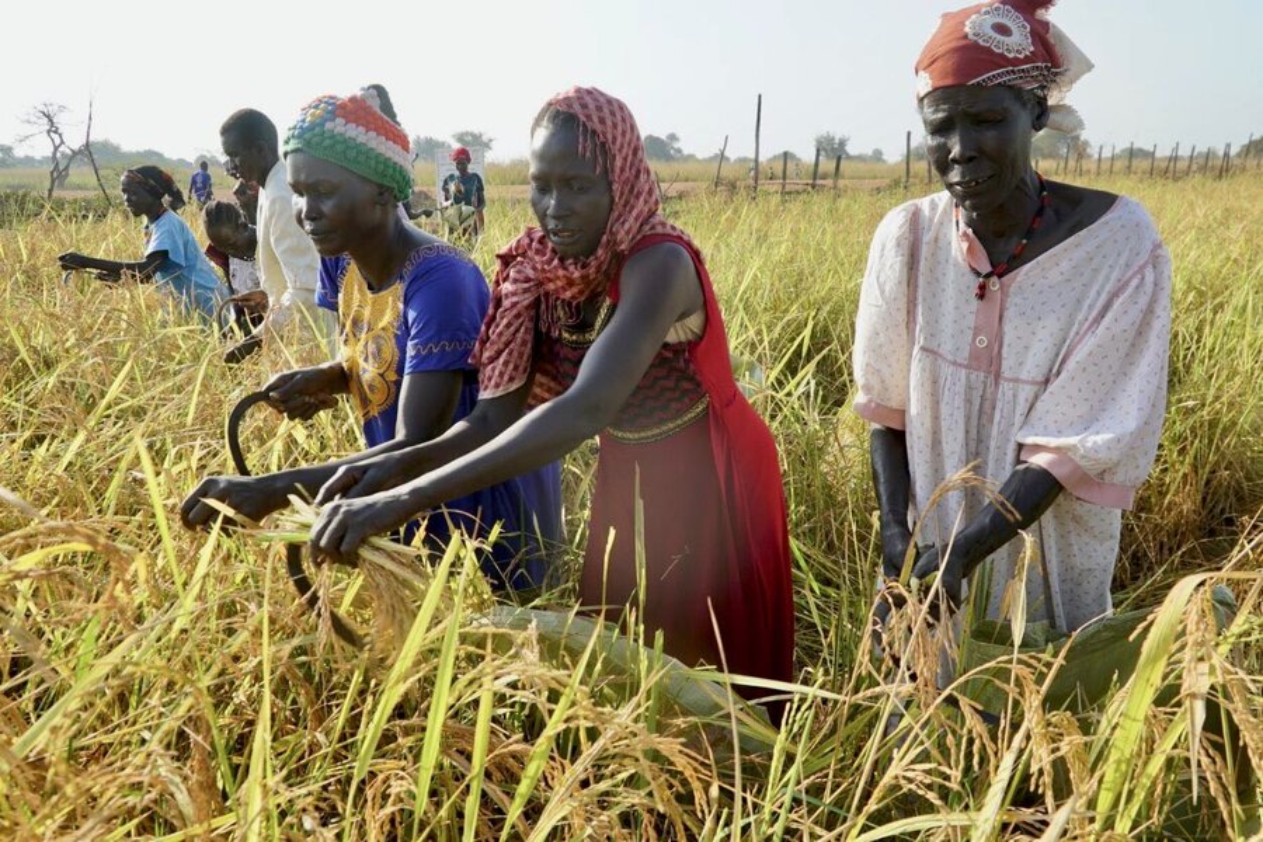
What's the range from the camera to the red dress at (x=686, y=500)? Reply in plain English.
2.37 m from the camera.

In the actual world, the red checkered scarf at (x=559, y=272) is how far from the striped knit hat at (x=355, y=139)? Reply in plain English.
About 0.55 m.

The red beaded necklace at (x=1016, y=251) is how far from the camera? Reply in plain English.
The red beaded necklace at (x=1016, y=251) sits about 2.21 m away.

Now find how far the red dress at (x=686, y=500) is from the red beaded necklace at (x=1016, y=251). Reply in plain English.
It comes to 0.74 m.

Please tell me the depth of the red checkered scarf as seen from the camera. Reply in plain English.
I'd say 2.21 m.

